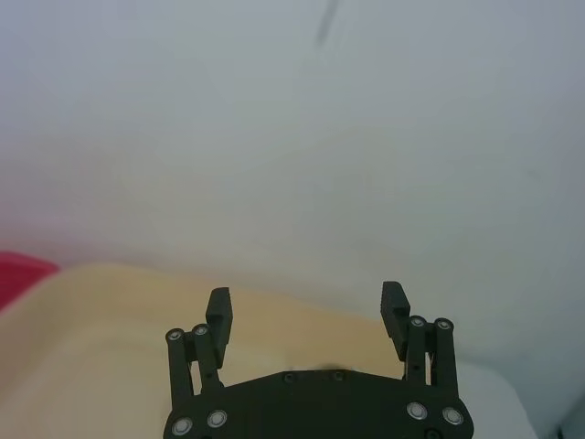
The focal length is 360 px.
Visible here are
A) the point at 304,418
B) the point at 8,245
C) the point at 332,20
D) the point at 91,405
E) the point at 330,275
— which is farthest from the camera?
the point at 8,245

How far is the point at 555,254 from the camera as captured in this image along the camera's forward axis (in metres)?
0.342

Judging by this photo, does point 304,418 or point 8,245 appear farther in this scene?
point 8,245

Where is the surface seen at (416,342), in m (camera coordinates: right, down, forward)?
(0.049, 0.049, 0.143)

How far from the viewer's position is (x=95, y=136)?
35.7cm

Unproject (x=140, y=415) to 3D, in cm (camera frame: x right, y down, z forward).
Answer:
(-13.2, 16.8, 30.5)

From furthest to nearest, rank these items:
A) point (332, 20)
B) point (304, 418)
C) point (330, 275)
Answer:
point (330, 275), point (332, 20), point (304, 418)

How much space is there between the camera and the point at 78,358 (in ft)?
1.108

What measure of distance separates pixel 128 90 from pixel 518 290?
1.418 ft

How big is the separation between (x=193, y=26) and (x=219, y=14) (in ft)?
0.083

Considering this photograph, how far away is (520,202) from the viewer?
0.319m

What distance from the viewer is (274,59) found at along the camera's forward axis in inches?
11.78

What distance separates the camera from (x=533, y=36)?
25.7cm

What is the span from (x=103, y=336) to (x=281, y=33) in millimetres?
333

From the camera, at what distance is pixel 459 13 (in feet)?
0.846

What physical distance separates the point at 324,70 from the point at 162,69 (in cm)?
14.3

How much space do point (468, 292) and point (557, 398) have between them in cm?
22.5

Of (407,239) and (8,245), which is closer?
(407,239)

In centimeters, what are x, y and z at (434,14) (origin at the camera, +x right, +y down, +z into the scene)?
(10.3, -15.1, 26.1)

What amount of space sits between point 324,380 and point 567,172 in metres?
0.307

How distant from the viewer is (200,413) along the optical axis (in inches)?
4.02

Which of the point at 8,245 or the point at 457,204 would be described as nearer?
the point at 457,204

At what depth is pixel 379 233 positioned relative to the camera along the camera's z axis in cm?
36.3
